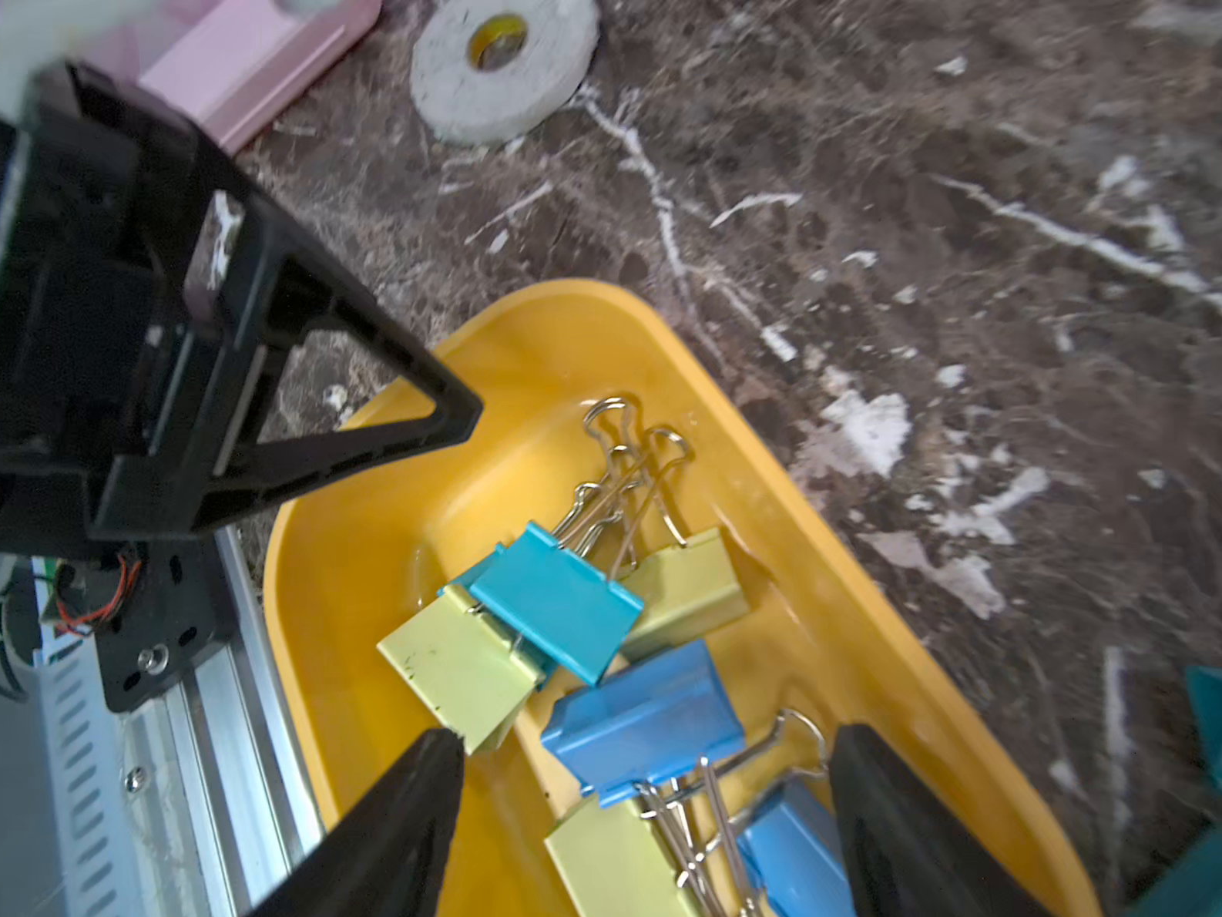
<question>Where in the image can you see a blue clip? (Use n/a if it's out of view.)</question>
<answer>column 642, row 722</answer>
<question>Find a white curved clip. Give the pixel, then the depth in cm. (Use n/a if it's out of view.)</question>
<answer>n/a</answer>
